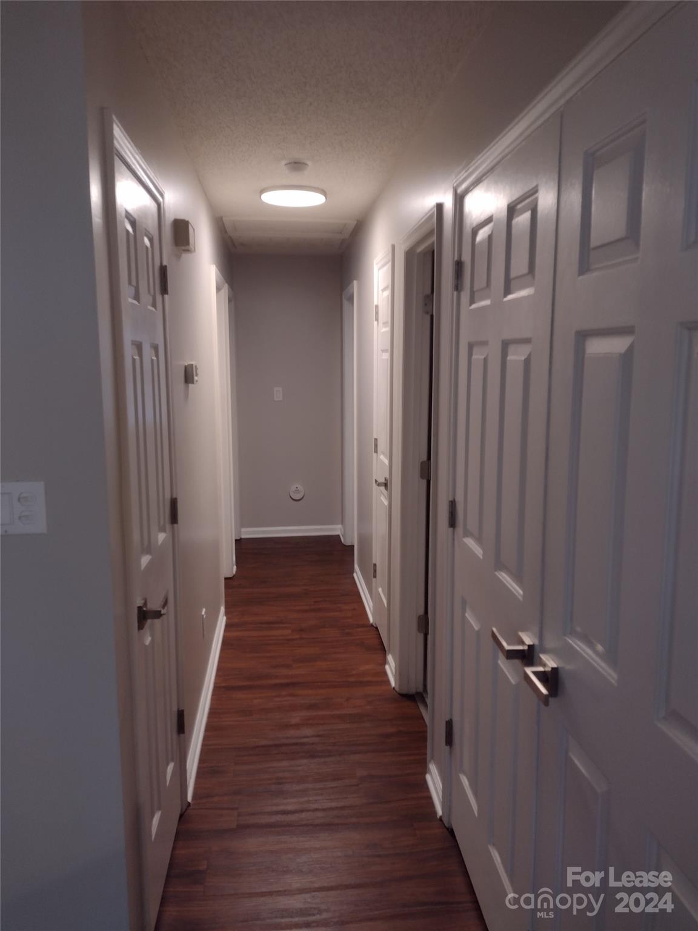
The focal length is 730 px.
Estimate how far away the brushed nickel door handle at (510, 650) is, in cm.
167.8
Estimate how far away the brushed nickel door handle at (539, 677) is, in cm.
146.0
